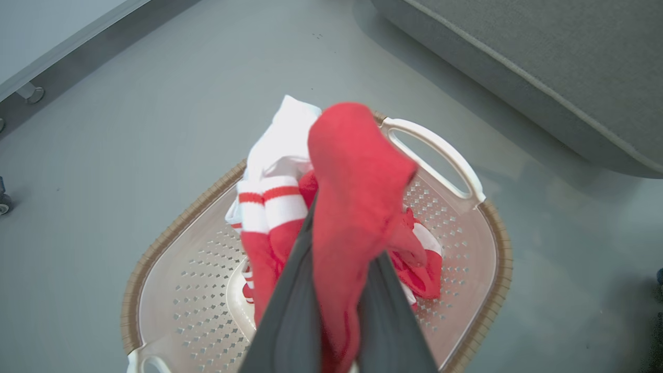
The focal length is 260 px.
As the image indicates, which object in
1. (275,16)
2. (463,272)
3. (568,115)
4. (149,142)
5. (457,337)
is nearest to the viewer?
(457,337)

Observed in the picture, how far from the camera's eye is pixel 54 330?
348 millimetres

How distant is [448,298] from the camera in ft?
0.889

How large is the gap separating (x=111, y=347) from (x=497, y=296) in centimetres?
47.9

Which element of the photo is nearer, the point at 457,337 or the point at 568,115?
the point at 457,337

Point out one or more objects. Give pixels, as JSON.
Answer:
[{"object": "clothing", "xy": [357, 171]}]

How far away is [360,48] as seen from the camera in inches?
18.75

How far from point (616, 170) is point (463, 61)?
0.857 feet

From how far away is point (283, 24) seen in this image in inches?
19.81

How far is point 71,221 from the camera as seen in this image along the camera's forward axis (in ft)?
1.300

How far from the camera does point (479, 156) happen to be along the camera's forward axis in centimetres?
40.1

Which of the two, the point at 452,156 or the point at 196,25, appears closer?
the point at 452,156

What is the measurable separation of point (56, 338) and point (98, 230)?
16.2 centimetres

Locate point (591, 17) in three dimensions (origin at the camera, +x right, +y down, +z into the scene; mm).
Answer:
(252, -164, 226)

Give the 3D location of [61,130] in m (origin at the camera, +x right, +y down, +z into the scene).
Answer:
(-0.501, -0.103, 0.448)

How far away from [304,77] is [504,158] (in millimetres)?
363

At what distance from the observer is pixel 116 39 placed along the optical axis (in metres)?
0.471

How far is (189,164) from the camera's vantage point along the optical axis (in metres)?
0.418
